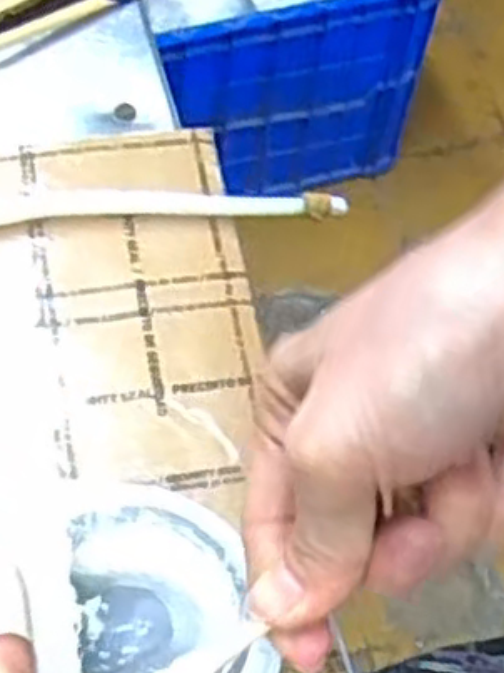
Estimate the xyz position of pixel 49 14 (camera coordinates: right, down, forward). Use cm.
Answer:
(-7.9, -12.5, 41.6)

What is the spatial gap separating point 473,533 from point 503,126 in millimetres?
1294

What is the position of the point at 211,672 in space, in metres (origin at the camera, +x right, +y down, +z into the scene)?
(-0.010, 0.084, 0.258)

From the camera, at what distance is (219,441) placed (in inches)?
13.00

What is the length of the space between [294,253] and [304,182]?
100mm

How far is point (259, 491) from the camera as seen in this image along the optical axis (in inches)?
10.45

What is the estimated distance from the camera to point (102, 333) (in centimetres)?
34.2

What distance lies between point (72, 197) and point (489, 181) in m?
1.15

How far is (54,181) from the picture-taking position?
37.1 cm

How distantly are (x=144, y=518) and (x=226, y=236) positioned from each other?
0.400 feet

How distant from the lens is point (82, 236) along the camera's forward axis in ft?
1.20

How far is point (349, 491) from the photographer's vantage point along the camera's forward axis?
227 millimetres

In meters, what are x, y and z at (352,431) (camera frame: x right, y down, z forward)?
(0.021, 0.020, 0.220)

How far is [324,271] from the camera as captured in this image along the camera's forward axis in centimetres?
133.1

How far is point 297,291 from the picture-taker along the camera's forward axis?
4.356 ft

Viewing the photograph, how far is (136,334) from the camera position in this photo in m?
0.35
